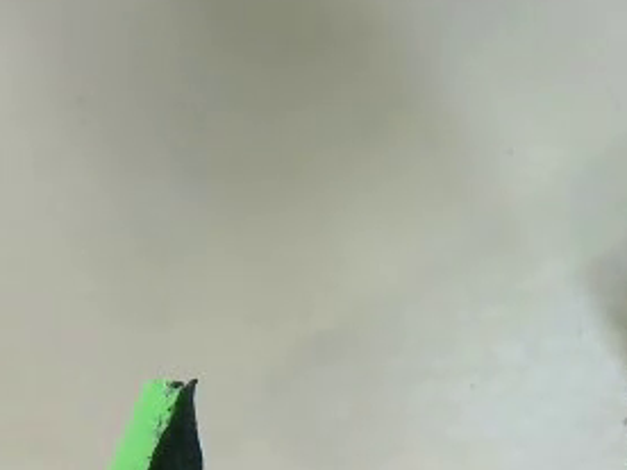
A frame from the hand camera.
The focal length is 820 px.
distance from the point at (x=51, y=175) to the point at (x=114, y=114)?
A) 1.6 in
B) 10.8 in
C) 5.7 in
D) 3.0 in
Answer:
A) 1.6 in
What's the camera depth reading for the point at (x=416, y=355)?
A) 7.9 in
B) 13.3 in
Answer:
B) 13.3 in
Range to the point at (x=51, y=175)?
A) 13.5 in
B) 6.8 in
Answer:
A) 13.5 in
